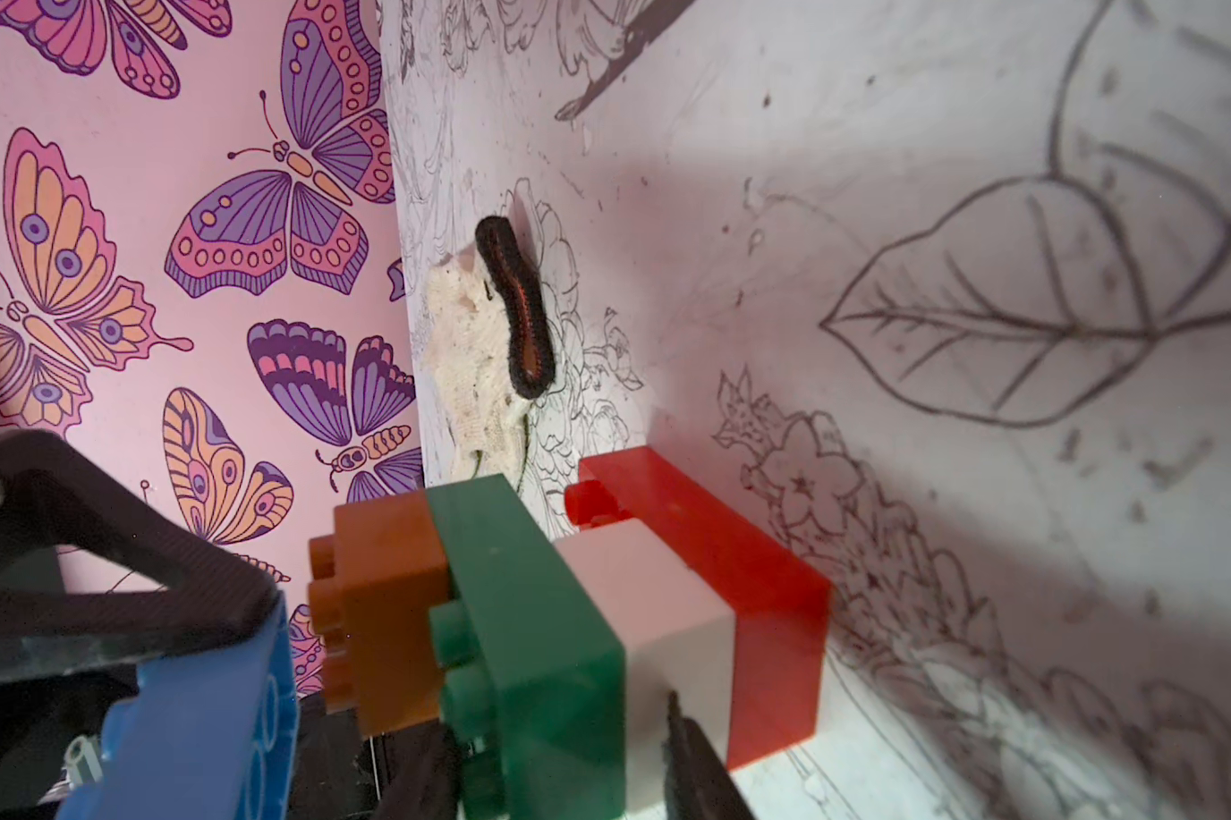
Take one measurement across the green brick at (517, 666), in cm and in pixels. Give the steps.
Actual span ≈ 2.6 cm
Endpoints: (446, 675), (623, 653)
Apparent span = √((623 - 446)² + (675 - 653)²) = 178 px
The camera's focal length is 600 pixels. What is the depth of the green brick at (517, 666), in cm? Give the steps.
Depth = focal length × actual span / apparent span = 600 × 2.6 / 178 = 8.8 cm
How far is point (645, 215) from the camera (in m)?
0.140
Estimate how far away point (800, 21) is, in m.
0.090
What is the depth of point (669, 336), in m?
0.137
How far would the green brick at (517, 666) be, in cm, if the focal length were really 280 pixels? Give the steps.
Depth = focal length × actual span / apparent span = 280 × 2.6 / 178 = 4.1 cm
